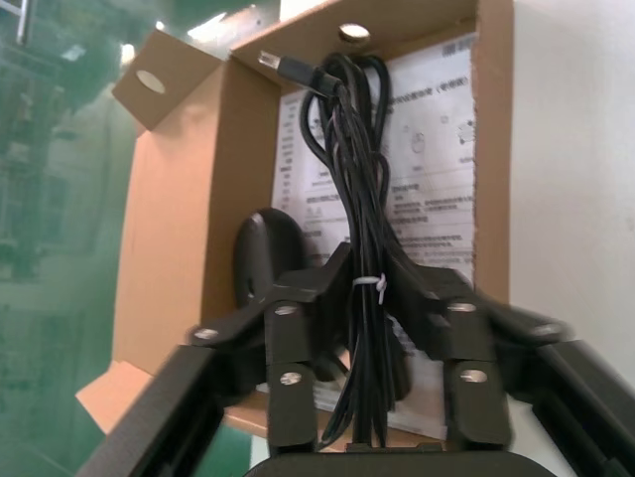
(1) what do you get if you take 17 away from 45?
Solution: 45 minus 17 is 28.
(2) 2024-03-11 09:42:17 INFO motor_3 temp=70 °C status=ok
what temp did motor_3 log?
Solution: 70 °C
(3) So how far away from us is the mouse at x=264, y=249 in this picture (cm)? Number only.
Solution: 24.6
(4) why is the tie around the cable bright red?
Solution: it isn't red, the tie around the cable is white.
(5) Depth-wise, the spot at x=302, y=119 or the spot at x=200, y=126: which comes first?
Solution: spot at x=302, y=119
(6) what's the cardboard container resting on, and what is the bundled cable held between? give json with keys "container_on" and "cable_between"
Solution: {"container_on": "a pale surface", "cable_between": "the gripper's jaws"}
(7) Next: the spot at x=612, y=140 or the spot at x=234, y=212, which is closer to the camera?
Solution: spot at x=612, y=140
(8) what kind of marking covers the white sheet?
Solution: printed black text
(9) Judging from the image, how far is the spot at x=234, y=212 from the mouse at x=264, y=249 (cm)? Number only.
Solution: 7.1
